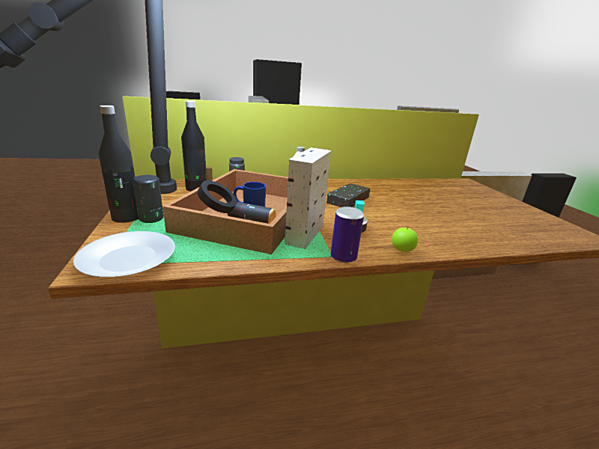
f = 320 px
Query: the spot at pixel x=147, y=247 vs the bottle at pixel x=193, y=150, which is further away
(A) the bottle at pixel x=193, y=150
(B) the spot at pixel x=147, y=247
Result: A
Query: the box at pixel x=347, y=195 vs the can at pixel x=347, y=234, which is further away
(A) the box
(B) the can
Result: A
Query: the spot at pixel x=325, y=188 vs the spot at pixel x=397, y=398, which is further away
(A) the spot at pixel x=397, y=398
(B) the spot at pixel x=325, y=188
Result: A
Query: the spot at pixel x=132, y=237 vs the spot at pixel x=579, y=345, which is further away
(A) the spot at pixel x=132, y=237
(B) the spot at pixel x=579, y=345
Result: B
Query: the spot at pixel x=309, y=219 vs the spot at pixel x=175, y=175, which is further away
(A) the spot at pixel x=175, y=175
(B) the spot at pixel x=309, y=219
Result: A
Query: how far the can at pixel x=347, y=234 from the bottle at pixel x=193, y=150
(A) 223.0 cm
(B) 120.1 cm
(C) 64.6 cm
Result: C
